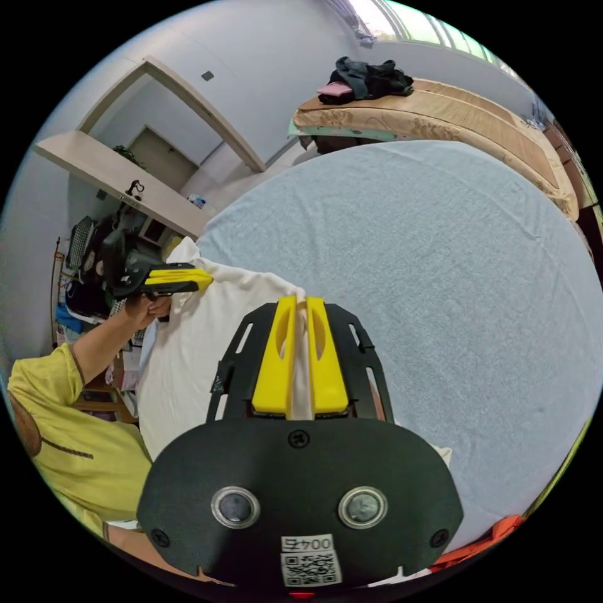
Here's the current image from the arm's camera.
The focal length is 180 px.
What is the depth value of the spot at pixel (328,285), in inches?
8.5 in
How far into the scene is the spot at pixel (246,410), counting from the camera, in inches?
2.3 in
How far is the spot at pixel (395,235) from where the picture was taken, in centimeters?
19.5 cm
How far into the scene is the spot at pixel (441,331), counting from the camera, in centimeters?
15.2 cm
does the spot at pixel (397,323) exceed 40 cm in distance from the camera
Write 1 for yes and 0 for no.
0
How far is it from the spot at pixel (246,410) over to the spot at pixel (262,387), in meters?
0.011 m
